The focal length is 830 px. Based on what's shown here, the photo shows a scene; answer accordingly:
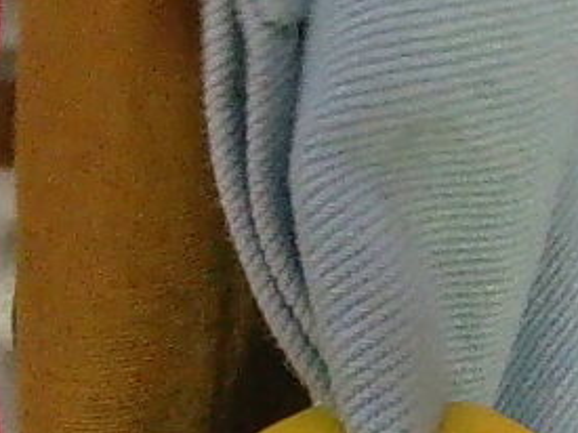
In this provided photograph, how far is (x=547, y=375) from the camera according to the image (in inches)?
4.15

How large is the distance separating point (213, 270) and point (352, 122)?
28mm

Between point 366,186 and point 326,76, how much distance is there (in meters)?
0.01

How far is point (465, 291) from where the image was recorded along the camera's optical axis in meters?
0.09

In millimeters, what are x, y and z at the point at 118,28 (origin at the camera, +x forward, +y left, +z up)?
(88, 18, 20)

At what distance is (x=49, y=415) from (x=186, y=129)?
0.04 metres

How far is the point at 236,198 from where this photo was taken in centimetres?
8.6

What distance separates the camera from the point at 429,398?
82 millimetres

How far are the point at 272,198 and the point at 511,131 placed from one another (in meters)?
0.03

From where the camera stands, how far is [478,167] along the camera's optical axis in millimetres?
82

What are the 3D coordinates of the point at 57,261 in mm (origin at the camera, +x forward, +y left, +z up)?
(95, 25, -5)

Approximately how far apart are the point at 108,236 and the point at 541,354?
0.183ft

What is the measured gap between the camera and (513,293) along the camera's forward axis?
90 millimetres

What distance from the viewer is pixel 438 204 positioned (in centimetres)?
8.2

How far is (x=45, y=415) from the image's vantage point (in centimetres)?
9.7

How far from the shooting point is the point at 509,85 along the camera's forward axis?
0.08 m

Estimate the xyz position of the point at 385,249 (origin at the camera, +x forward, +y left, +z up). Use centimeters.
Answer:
(8.0, -0.9, -0.3)
